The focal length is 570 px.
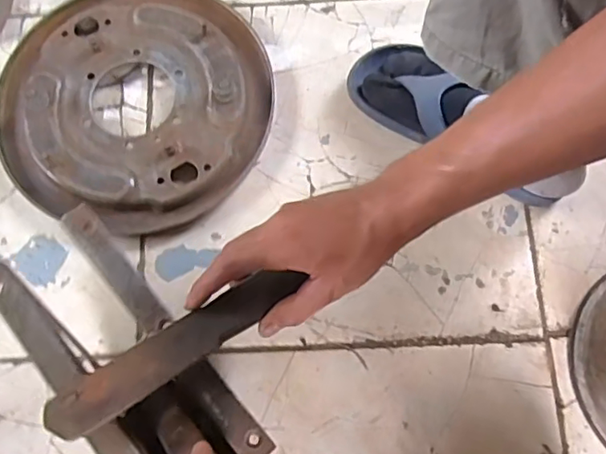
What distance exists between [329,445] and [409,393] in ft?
0.297

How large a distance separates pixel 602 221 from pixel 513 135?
352 mm

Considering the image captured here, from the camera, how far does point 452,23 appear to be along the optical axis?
44.7cm

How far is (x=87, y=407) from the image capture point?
36.4cm

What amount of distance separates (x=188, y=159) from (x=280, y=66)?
0.508 feet

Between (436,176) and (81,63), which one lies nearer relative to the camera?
(436,176)

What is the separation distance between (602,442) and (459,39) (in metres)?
0.388

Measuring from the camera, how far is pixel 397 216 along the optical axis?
0.365 metres

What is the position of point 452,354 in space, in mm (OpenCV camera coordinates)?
(146, 124, 560)

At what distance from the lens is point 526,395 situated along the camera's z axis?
0.546m

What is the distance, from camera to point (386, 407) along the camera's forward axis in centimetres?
54.4

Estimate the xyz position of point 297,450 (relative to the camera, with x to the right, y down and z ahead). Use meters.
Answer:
(-0.005, 0.209, 0.534)

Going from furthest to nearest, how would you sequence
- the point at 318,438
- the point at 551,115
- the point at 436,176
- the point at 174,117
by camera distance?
the point at 174,117
the point at 318,438
the point at 436,176
the point at 551,115

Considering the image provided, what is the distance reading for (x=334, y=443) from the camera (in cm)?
53.7

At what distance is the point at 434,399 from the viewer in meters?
0.547

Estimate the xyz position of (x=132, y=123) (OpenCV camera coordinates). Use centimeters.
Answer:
(-18.9, -11.5, 63.1)

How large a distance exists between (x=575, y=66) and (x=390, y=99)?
314mm

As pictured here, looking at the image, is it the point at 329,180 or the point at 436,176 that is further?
the point at 329,180

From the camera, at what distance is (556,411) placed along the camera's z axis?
0.542 m

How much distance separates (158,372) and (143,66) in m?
0.390

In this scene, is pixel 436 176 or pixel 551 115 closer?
pixel 551 115

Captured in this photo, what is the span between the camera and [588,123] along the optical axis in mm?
295

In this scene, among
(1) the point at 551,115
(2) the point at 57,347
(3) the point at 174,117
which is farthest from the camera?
(3) the point at 174,117
